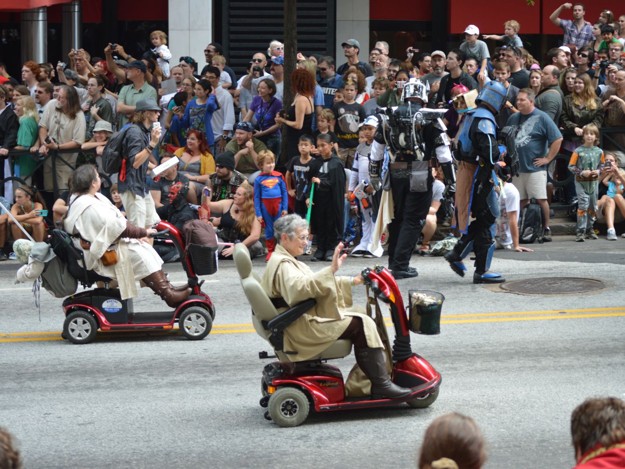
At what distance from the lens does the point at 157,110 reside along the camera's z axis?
11.9m

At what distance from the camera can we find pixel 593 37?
18.4 m

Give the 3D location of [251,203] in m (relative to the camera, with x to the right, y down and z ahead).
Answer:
(-0.87, -0.43, 13.75)

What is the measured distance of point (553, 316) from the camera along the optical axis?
9.58 m

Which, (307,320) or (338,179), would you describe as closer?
(307,320)

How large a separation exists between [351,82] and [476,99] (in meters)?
4.17

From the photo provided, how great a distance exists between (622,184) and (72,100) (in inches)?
323

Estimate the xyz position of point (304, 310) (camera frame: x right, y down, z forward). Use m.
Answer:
(-0.05, 0.53, 6.68)

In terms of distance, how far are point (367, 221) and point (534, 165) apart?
106 inches

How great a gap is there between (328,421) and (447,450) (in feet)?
12.1

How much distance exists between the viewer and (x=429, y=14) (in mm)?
22504

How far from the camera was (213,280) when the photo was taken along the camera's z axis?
1200cm

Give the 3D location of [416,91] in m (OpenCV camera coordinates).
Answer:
(1.22, -1.66, 11.26)

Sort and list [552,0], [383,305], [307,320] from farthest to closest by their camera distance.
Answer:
[552,0]
[383,305]
[307,320]

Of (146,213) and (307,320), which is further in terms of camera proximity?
(146,213)

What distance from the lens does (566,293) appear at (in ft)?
34.6

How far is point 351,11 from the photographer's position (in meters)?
22.0

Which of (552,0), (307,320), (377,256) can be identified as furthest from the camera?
(552,0)

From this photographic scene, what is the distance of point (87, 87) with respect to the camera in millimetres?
15883

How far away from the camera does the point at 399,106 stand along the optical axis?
11.4 m

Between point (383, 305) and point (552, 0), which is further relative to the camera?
point (552, 0)

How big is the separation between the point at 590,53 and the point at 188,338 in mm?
9532

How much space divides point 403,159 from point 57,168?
6.15 meters
